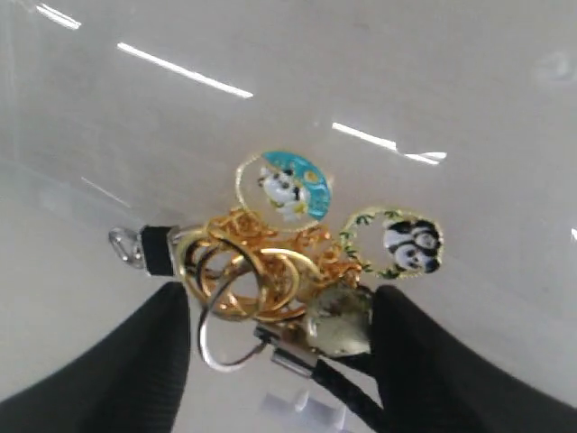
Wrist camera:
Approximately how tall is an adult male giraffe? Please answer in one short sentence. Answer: An adult male giraffe is typically about five to five and a half metres tall.
What distance separates the spot @ (271, 262) from the camera? Give it in inches. Roughly is fine. Answer: 5 inches
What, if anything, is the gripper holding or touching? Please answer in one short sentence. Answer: The gripper's fingers are open around a cluster of keychains, and it does not clearly appear to be gripping anything.
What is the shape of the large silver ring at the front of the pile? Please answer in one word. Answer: Circular
Please estimate how far pixel (139, 365) lies from the spot @ (271, 262). Give it in inches. Roughly is fine. Answer: 2 inches
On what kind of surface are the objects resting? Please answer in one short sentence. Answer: The objects are resting on a smooth, glossy, light grey surface.
How far does the camera sit from pixel (564, 125)? Give it in inches. Roughly is fine. Answer: 5 inches
